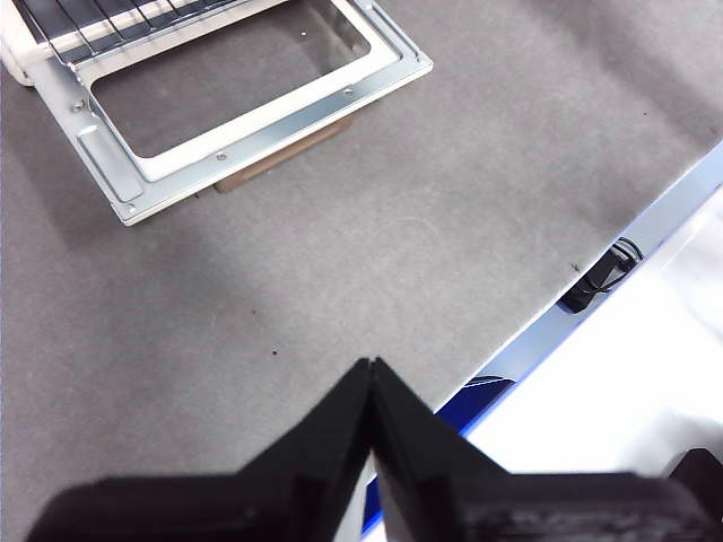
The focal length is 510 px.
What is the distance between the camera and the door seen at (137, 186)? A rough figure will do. 0.37 metres.
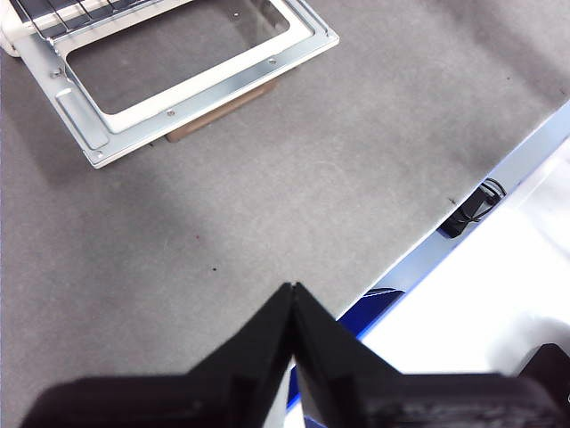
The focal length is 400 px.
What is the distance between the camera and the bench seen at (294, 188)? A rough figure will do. 0.43 metres.
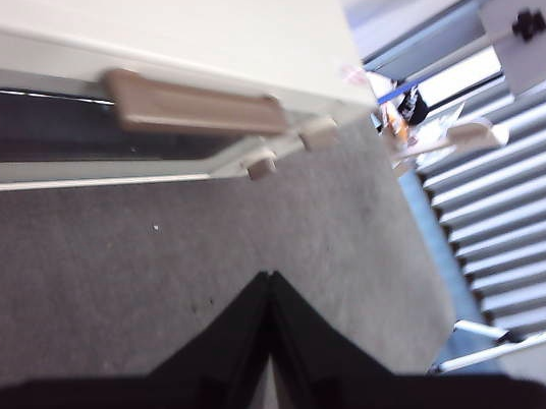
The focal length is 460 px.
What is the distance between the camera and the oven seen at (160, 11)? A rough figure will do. 0.23 metres.
